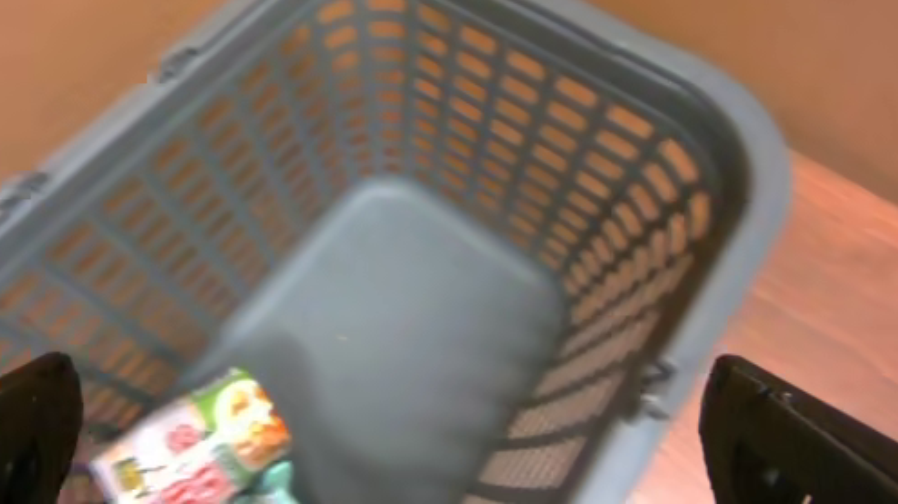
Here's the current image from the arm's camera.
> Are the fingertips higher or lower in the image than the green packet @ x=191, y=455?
higher
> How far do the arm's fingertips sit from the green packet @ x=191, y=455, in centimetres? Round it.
~35cm
